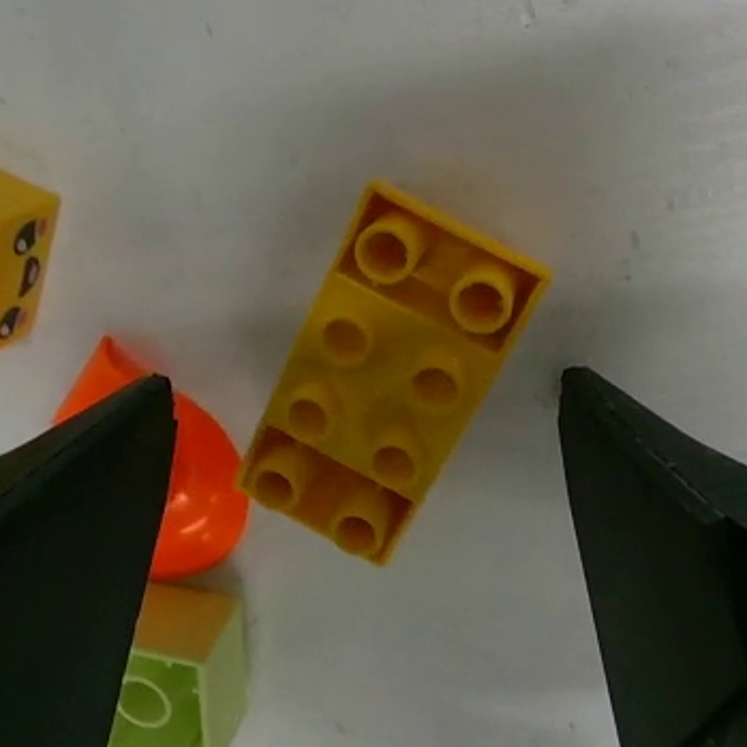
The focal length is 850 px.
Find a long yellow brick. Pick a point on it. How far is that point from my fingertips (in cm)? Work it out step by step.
Where the fingertips would meet: pixel (366, 390), depth ≈ 14.9 cm
Long yellow brick: pixel (388, 371), depth ≈ 13.6 cm
Forward = object depth - fingertip depth = 13.6 - 14.9 = -1.3 cm
Right of the fingertips ≈ 0.4 cm
Down from the fingertips ≈ -0.5 cm
Straight-line distance = √(forward² + right² + down²) = √((-1.3)² + 0.4² + (-0.5)²) = 1.4 cm
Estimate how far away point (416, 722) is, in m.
0.183
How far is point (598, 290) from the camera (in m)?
0.143
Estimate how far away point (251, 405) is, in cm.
16.7
